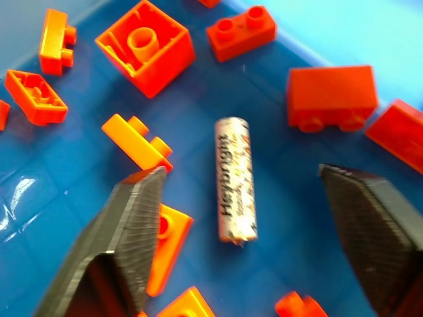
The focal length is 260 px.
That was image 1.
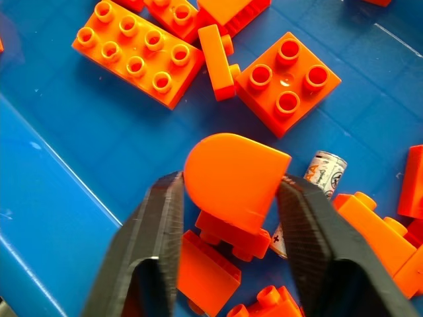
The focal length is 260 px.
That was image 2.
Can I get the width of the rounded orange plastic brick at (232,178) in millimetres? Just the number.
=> 33
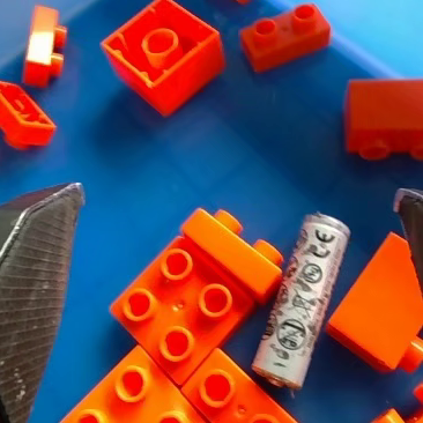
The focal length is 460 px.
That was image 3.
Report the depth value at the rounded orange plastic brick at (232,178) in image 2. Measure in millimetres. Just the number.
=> 91
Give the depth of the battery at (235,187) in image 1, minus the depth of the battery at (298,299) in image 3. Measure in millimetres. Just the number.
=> -26
